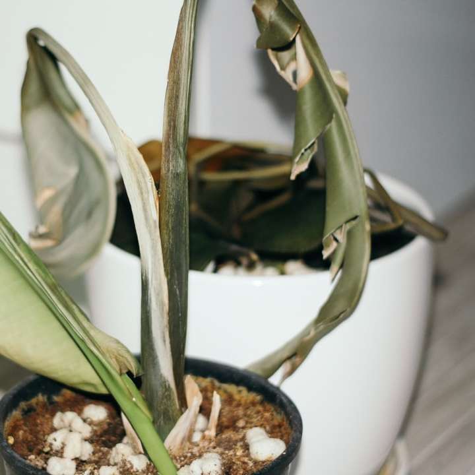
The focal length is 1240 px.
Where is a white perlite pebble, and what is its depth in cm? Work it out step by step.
Location: (263, 445)
Edge pixels: (246, 435), (279, 454)
Size in pixels = √((279 - 246)² + (454 - 435)²) = 38 px
Real size ≈ 1.6 cm
Depth = focal length × real size / size in pixels = 1240 × 1.6 / 38 = 52.2 cm
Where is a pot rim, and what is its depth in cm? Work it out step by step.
Location: (258, 280)
Edge pixels: (103, 251), (433, 214)
Size in pixels = √((433 - 103)² + (251 - 214)²) = 332 px
Real size ≈ 16.0 cm
Depth = focal length × real size / size in pixels = 1240 × 16.0 / 332 = 59.8 cm
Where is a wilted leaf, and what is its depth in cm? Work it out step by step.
Location: (63, 169)
Edge pixels: (31, 35), (82, 270)
Size in pixels = √((82 - 31)² + (270 - 35)²) = 240 px
Real size ≈ 12.2 cm
Depth = focal length × real size / size in pixels = 1240 × 12.2 / 240 = 63.0 cm
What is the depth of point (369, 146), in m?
0.923
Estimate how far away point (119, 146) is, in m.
0.482
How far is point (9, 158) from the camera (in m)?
0.736
